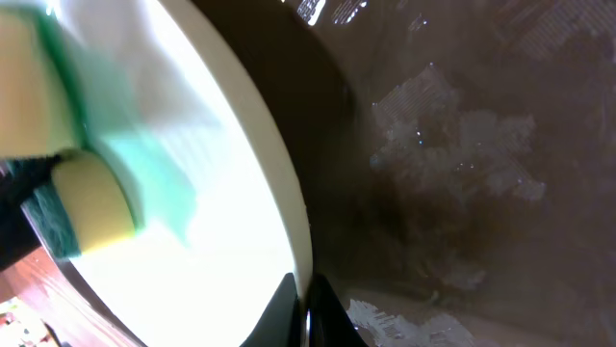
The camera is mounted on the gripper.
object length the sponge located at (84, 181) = 1.7 in.
